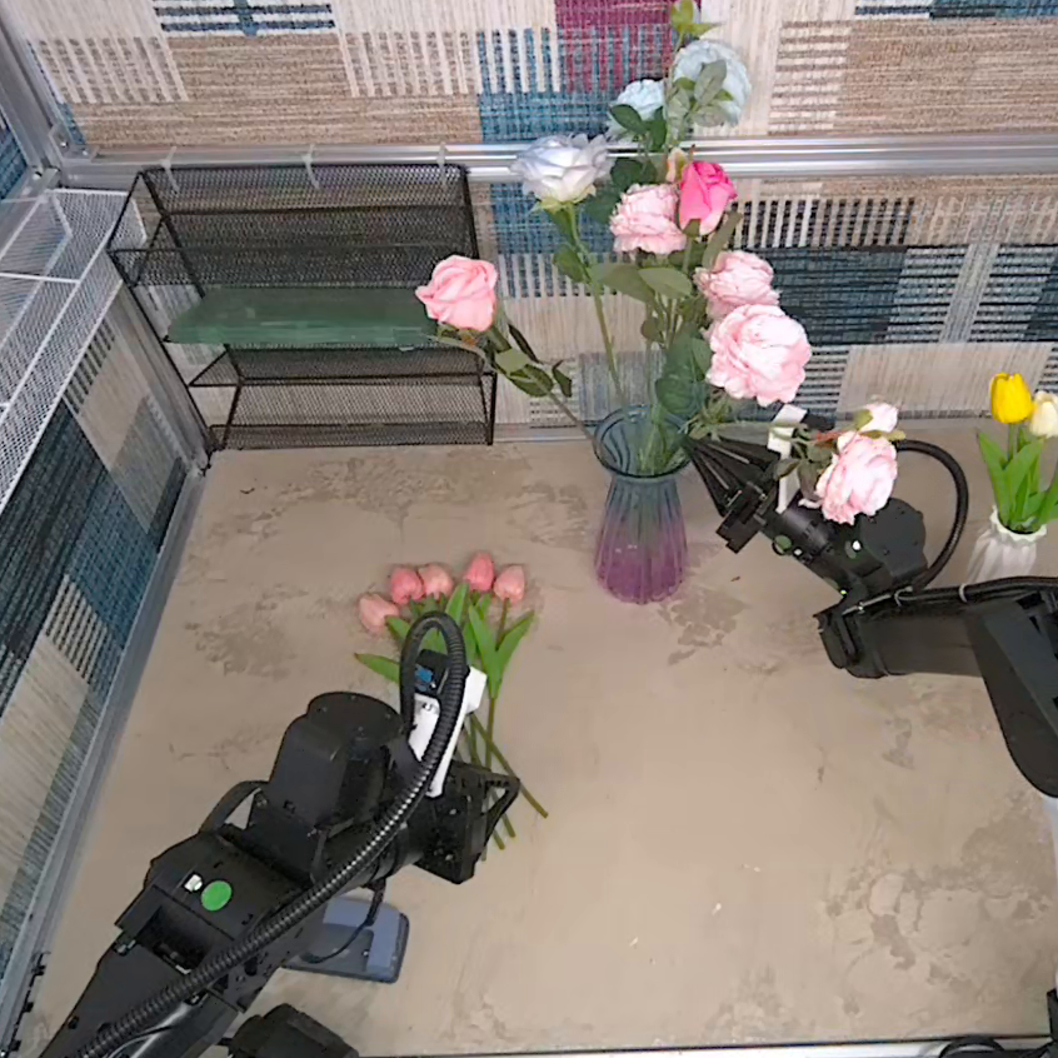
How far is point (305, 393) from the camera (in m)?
1.216
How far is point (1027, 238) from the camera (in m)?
1.069
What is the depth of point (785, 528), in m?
0.840
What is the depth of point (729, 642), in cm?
103.9
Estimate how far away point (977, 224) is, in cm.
105.9
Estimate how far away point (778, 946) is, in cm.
83.1
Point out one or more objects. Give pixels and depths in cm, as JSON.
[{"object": "black wire shelf rack", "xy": [290, 297], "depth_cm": 108.4}, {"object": "yellow tulip", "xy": [1011, 402], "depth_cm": 83.3}, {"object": "cream white tulip", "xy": [1047, 417], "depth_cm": 83.2}, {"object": "green mat on shelf", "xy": [219, 317], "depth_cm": 100.3}, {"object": "white wire mesh basket", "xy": [33, 297], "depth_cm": 88.2}]
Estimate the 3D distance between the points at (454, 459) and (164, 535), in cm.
37.5
